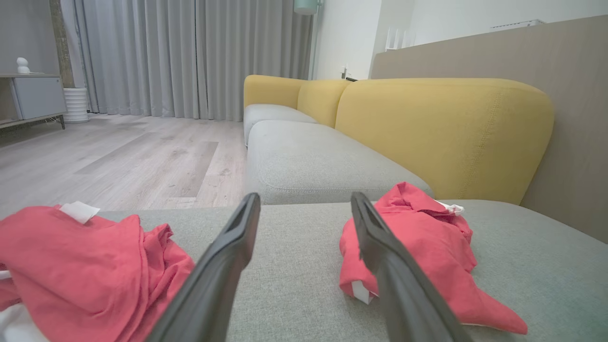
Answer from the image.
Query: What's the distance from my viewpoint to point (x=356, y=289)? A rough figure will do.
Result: 22 centimeters
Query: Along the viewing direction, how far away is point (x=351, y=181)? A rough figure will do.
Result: 66 centimeters
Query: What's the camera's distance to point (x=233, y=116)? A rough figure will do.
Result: 343 centimeters
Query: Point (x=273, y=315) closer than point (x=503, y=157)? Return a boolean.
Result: True
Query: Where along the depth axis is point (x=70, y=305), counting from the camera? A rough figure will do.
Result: 16 centimeters
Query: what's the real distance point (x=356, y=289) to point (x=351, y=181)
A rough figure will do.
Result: 46 centimeters
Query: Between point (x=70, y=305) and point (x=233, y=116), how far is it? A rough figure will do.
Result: 355 centimeters
